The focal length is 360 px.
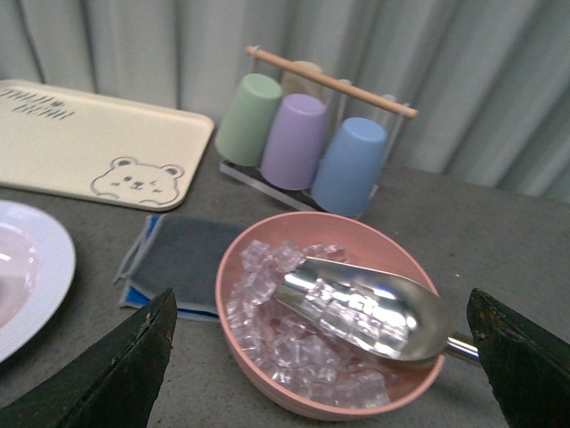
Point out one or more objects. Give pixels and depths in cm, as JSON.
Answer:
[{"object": "metal scoop", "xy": [373, 303], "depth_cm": 31.2}]

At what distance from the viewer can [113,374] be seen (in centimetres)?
7.0

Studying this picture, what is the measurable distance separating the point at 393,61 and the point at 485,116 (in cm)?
21.4

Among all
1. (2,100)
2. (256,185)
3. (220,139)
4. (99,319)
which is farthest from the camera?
(2,100)

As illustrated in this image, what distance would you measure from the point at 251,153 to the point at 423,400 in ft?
1.162

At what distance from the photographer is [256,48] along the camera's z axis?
1.624ft

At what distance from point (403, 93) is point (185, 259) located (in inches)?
18.47

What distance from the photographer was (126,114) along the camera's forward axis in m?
0.633

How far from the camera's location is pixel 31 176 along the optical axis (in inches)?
18.65

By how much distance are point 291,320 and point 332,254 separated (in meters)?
0.086

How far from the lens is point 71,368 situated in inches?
2.70

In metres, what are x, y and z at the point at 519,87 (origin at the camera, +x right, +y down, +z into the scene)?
(0.404, -0.226, 0.607)

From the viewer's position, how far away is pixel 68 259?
1.159 ft

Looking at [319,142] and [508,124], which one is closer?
[319,142]

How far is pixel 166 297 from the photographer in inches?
3.72

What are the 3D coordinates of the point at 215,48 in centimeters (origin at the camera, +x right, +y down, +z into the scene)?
(-11.5, -27.6, 57.4)

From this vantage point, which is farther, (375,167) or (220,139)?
(220,139)

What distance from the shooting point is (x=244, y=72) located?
54.8 centimetres
